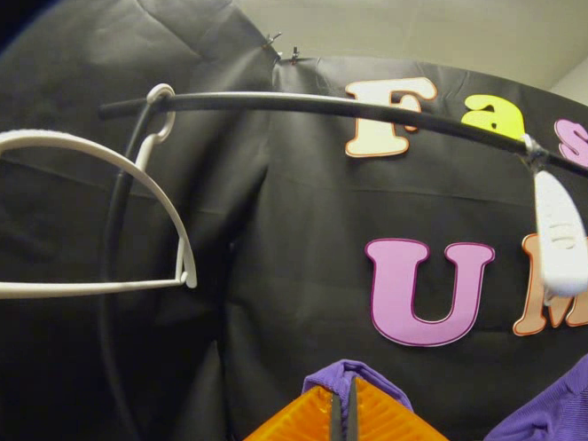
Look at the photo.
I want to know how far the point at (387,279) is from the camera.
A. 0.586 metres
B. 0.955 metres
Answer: A.
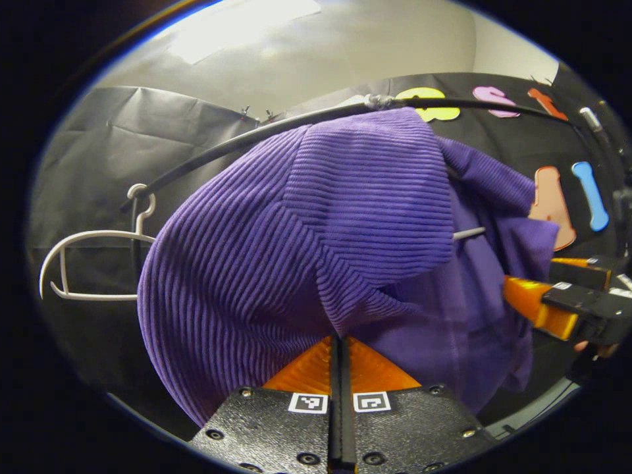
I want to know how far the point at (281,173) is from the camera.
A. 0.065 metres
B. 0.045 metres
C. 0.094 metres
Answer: C.
